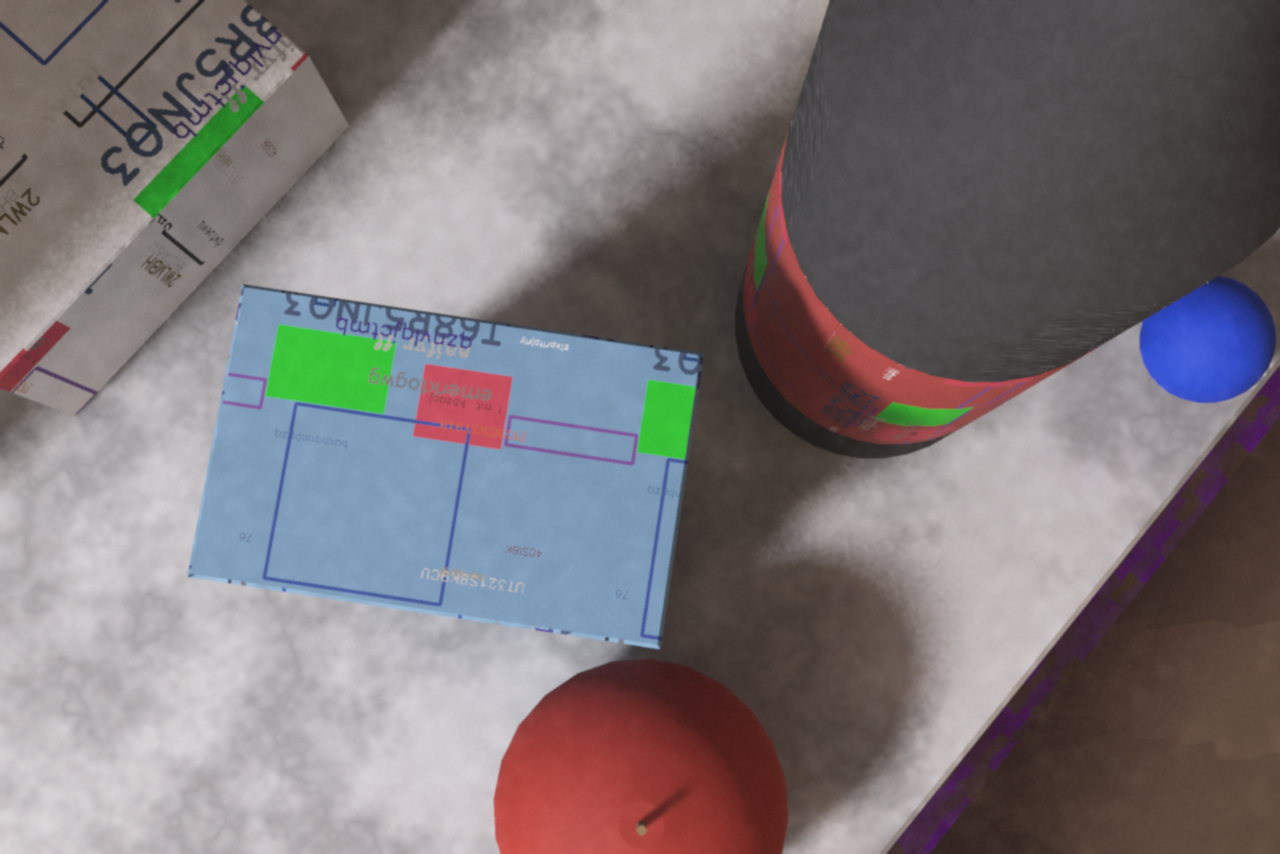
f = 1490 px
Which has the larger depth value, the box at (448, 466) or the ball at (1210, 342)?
ball

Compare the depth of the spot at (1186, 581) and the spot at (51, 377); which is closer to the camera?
spot at (51, 377)

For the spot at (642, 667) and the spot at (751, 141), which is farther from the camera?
spot at (751, 141)

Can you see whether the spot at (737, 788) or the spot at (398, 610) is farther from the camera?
spot at (398, 610)

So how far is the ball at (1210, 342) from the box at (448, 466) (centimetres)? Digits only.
25.2

